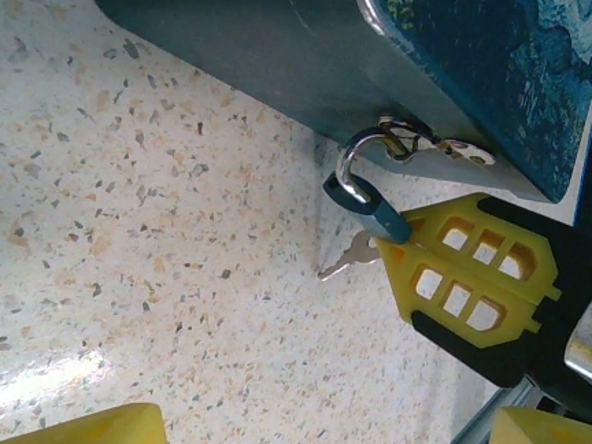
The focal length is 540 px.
Prompt: Length of the straight line joining the dark night-sky box at (x=484, y=32) and the key at (x=346, y=265)? Report lengths in centimetres. Leave out the unit.
Response: 13.1

Prompt: How far is point (x=406, y=200) from me, looking through this camera? Report lengths in centimetres. Leave out the unit.
Response: 26.3

Prompt: Tell me the distance from the viewpoint to the key at (x=346, y=265). Report lengths in centimetres. Leave out the unit.
Response: 22.6

Prompt: Range to the dark night-sky box at (x=484, y=32)? Report lengths in centimetres. Leave out the unit.
Response: 11.0

Prompt: How far from the camera would you say point (x=430, y=185) is? Report lengths in centimetres. Leave out the unit.
Response: 28.2

